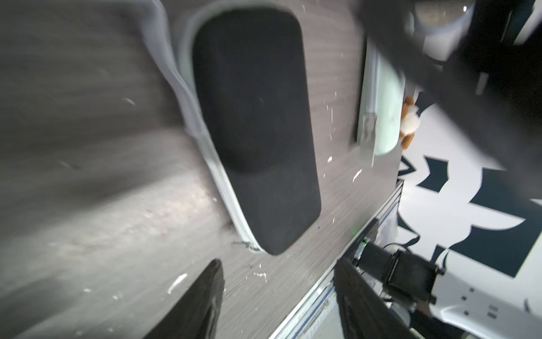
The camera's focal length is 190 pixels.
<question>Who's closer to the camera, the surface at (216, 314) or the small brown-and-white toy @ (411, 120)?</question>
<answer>surface at (216, 314)</answer>
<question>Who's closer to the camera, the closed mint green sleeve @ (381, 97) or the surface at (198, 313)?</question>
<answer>surface at (198, 313)</answer>
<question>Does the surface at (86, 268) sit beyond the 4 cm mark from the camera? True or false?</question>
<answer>True.</answer>
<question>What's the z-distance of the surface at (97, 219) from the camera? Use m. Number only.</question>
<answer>0.103</answer>
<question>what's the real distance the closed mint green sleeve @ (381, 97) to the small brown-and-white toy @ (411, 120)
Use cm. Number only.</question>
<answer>21.8</answer>
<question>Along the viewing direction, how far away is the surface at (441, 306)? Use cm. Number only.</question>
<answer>29.7</answer>
